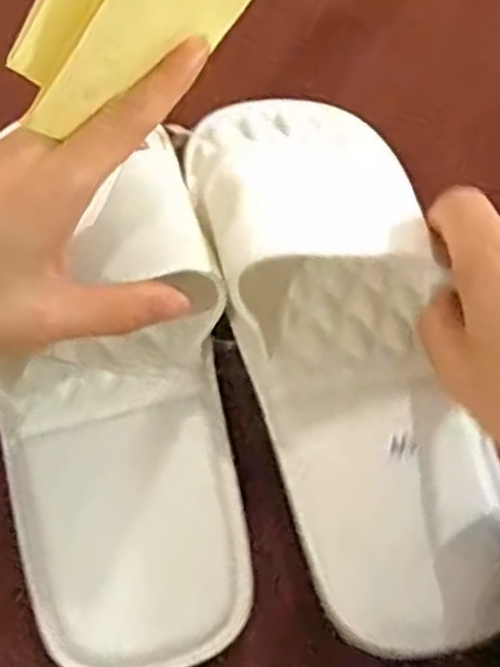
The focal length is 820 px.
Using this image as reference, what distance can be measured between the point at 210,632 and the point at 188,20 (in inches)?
8.51

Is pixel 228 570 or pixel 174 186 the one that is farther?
pixel 174 186

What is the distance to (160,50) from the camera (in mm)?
290

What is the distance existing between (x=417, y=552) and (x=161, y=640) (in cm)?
9.4

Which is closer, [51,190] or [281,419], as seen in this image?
[51,190]

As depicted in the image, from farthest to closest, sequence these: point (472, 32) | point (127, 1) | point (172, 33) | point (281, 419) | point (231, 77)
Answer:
point (472, 32) → point (231, 77) → point (281, 419) → point (172, 33) → point (127, 1)

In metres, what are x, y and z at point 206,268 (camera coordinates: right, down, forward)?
(-0.017, -0.026, 0.318)

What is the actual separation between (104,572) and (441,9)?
350mm

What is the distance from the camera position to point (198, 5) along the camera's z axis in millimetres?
290

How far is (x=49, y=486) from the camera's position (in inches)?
12.46

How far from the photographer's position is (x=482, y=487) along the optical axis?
32.4cm

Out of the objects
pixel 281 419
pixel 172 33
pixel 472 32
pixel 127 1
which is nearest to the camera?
pixel 127 1

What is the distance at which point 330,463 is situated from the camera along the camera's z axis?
323 millimetres

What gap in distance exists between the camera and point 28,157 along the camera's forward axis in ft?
0.91

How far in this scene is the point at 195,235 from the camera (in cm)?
32.6

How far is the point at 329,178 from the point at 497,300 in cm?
10.9

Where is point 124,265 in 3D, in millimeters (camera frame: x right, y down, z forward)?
(-48, -26, 309)

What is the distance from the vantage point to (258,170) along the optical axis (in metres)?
0.35

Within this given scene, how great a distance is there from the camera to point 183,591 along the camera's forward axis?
0.30 metres

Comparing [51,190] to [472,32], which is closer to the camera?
[51,190]

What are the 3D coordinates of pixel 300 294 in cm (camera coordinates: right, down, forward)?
(2.0, -1.7, 35.1)

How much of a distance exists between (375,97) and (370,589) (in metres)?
0.24

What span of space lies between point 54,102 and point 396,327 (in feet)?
0.55
